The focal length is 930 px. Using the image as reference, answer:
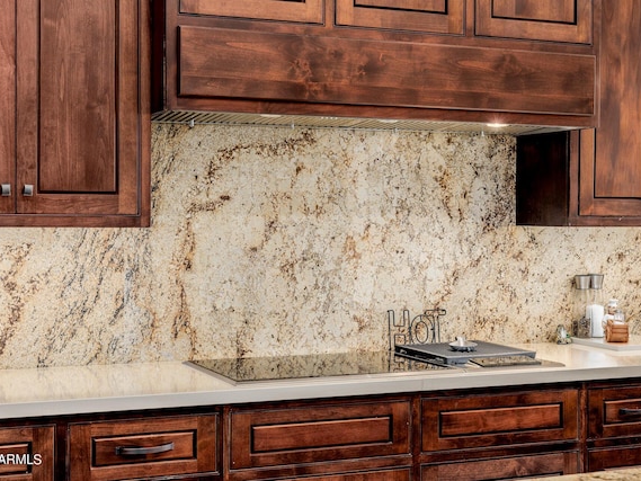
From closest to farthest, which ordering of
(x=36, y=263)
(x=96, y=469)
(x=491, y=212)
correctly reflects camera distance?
(x=96, y=469)
(x=36, y=263)
(x=491, y=212)

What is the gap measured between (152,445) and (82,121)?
0.97m

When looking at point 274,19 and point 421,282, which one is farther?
point 421,282

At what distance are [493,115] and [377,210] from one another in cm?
59

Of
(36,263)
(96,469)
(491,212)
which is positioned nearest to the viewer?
(96,469)

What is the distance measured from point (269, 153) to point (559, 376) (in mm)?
1260

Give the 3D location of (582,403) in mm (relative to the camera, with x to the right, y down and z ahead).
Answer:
(877, 546, 3103)

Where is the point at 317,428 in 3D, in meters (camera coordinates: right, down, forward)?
(-0.01, 0.56, 2.75)

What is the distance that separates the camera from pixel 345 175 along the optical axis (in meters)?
3.45

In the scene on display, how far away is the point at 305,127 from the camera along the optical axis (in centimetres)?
338

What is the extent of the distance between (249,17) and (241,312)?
3.42ft

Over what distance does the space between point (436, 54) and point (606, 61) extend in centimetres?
78

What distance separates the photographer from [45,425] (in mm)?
2461

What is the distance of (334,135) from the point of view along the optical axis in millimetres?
3426

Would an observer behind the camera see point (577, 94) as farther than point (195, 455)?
Yes

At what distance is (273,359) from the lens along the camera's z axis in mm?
3247

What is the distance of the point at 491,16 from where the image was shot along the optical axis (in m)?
3.19

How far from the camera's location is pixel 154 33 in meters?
2.84

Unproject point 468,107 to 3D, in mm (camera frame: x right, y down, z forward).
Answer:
(495, -446, 3118)

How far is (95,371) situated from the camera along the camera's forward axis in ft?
9.80

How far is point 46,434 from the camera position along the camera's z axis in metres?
2.47

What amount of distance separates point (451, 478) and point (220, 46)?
152cm

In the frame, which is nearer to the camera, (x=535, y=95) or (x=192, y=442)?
(x=192, y=442)
